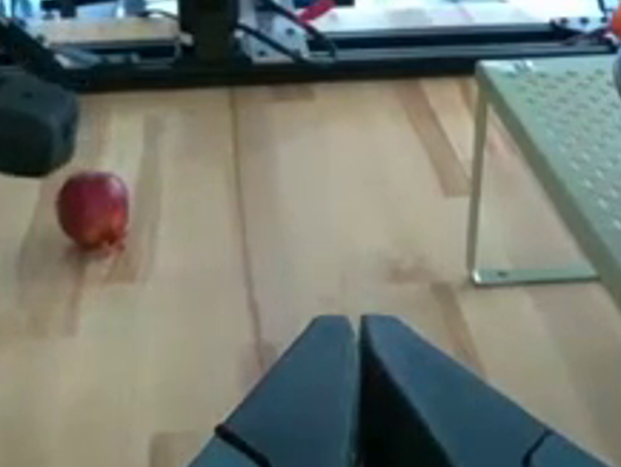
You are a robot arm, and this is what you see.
Q: Which one is more distant from the lens: point [196, 204] or point [12, 462]?
A: point [196, 204]
Q: Point [410, 342] is less than 50 millimeters from camera, true?
A: no
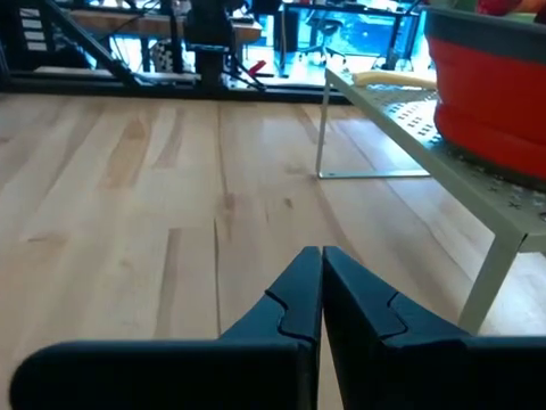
Q: Which one is more distant from the lens: point [116, 265] or point [246, 104]?
A: point [246, 104]
Q: Point [3, 154] is less than 640 millimeters from camera, true?
A: yes
